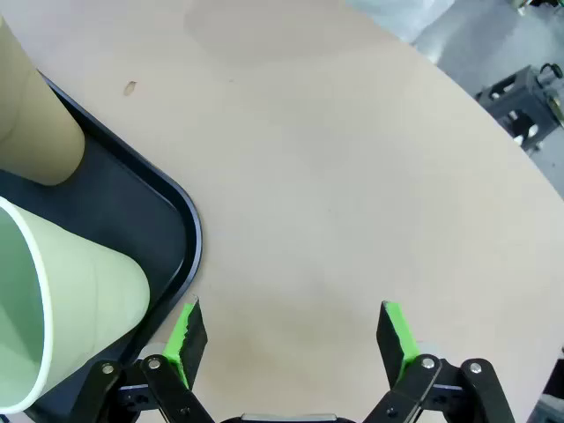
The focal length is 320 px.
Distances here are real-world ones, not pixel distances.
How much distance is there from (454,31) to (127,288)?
203.1 cm

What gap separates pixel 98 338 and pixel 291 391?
16.5cm

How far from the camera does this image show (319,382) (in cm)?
23.7

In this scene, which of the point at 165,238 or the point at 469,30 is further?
the point at 469,30

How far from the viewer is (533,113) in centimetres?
98.0

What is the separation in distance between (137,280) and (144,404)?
0.134 meters

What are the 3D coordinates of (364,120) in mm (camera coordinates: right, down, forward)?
(74, -92, 280)

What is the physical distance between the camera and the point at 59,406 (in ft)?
0.638

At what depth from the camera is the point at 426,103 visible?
29.6 cm

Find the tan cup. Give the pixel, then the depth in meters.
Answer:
[35,123], 0.148 meters

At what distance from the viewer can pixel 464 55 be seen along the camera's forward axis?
1.427m

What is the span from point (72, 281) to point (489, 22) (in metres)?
2.456

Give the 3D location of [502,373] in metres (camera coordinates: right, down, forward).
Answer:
(0.236, 0.166, 0.260)

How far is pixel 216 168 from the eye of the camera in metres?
0.255

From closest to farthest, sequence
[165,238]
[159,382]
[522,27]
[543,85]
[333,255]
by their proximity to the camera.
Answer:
[159,382] → [165,238] → [333,255] → [543,85] → [522,27]

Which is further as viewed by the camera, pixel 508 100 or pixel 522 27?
pixel 522 27

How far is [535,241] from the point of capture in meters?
0.291

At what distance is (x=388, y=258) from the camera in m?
0.262
